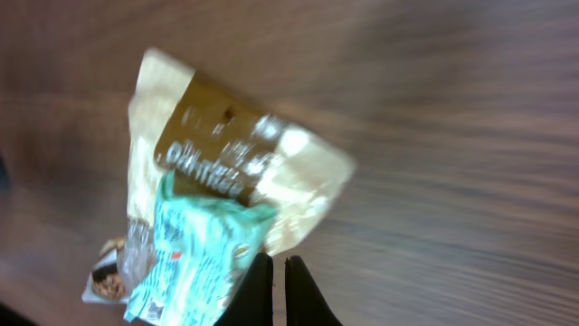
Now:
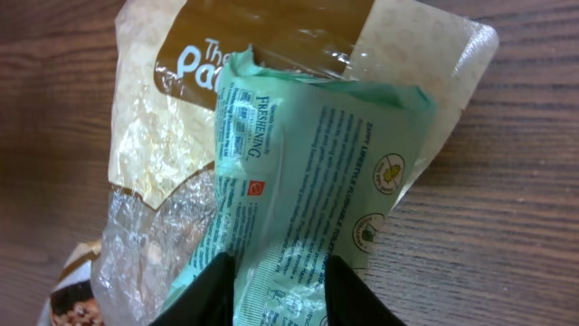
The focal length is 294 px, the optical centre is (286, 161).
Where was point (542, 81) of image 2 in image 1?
[377, 190]
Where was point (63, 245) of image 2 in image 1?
[96, 234]
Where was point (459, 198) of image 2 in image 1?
[337, 245]
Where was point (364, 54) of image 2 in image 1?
[277, 163]
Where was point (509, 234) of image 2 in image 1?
[364, 269]
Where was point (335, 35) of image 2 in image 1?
[260, 150]
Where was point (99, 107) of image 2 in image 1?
[118, 150]
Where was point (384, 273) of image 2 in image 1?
hidden
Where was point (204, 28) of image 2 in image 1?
[182, 136]
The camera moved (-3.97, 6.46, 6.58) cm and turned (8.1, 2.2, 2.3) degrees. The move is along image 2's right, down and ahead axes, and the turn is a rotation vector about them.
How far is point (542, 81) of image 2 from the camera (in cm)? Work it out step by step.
Same point in image 1: (377, 190)
Lens distortion: small
Corrected for the turn = (377, 190) rotated by (-8.1, -2.2, -2.3) degrees = (369, 229)
Disparity in x = 369 − 542 = -173 px
Pixels from centre = 369 − 286 = 83 px
Depth = (focal length × move right − pixels from centre × move ahead) / disparity = (294 × (-3.97) − 83 × 6.58) / (-173) = (-1167.18 − 546.14) / (-173) = -1713.32 / (-173) = 9.9 cm
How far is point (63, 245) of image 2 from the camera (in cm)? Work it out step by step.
Same point in image 1: (96, 234)
Lens distortion: small
Corrected for the turn = (96, 234) rotated by (-8.1, -2.2, -2.3) degrees = (74, 291)
Disparity in y = 291 − 245 = 46 px
Pixels from centre = 291 − 161 = 130 px
Depth = (focal length × move down − pixels from centre × move ahead) / disparity = (294 × 6.46 − 130 × 6.58) / 46 = (1899.24 − 855.4) / 46 = 1043.84 / 46 = 22.7 cm
